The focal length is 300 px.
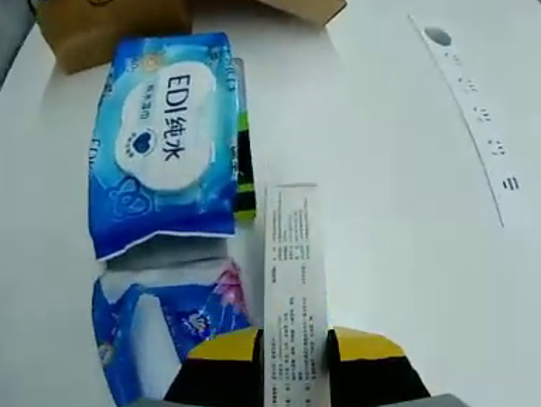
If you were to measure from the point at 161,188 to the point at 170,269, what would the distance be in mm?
52

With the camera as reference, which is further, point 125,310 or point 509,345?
point 509,345

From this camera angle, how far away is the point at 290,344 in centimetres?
11.2

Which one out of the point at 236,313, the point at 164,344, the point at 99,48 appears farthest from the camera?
the point at 99,48

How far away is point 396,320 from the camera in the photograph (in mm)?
191

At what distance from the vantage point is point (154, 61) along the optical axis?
0.216m

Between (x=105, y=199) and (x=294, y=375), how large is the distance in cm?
15.8

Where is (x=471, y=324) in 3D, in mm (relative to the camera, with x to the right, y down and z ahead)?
(161, 101, 188)

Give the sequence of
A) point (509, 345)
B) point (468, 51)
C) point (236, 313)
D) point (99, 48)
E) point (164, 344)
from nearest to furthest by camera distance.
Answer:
point (164, 344)
point (236, 313)
point (509, 345)
point (99, 48)
point (468, 51)

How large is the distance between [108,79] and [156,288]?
0.178m

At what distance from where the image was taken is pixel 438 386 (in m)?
0.172

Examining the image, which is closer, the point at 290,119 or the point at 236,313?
the point at 236,313

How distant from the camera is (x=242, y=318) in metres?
0.153

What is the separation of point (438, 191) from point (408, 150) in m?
0.044

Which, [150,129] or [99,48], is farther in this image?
[99,48]

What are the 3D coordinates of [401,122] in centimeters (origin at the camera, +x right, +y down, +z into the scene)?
(11.9, -7.5, 24.6)

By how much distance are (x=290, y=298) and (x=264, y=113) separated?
16.6 centimetres

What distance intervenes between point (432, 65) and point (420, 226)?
19.8 cm

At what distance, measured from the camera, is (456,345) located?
0.183 m

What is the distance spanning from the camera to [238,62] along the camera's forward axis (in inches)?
10.08

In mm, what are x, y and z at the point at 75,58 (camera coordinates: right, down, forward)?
(-214, -153, 242)

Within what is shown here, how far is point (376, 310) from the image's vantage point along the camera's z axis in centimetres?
19.4

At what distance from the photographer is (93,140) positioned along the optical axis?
19.2 centimetres
